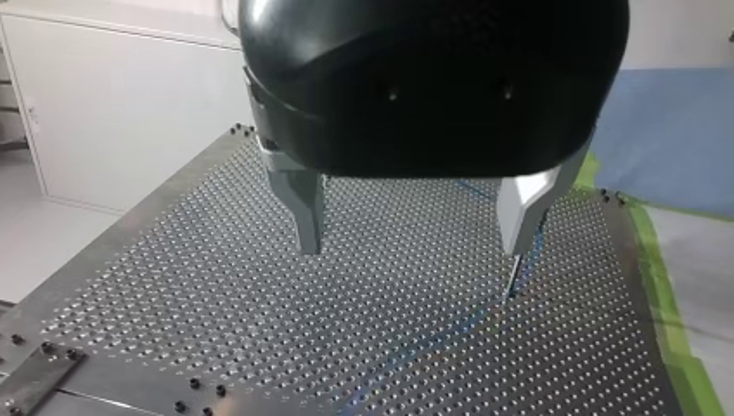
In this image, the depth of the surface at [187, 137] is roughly 69 in.
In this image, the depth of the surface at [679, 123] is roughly 50 in.
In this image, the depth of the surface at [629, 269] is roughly 33 in.
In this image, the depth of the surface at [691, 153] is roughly 48 in.
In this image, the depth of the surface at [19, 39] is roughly 67 in.
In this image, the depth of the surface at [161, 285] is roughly 27 in.
